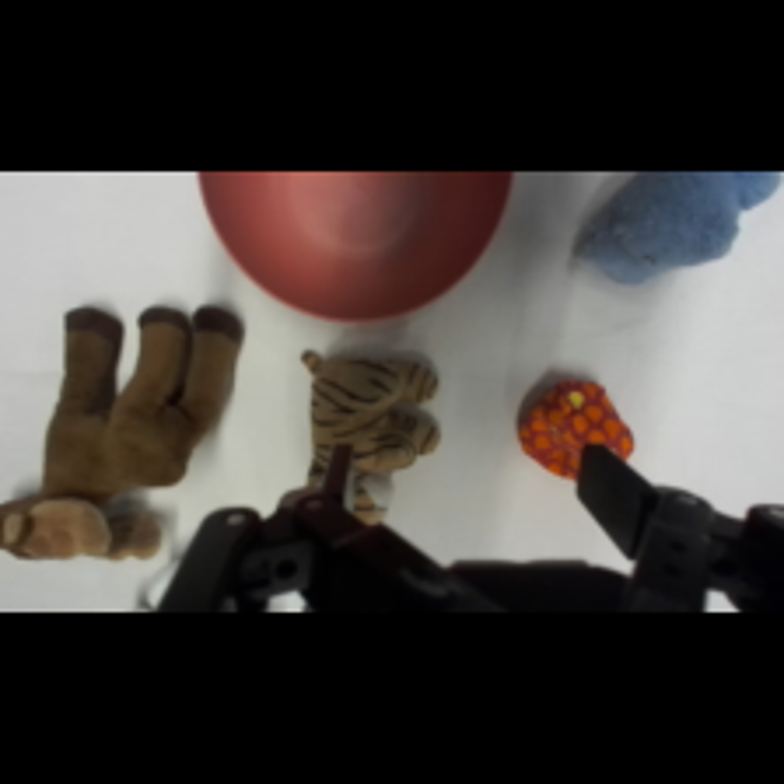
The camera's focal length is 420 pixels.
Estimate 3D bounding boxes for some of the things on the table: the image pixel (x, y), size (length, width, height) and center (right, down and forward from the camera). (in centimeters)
1. striped tiger plush toy: [369, 407], [11.7, 9.0, 7.7], [-1.2, 3.3, 29.8] cm

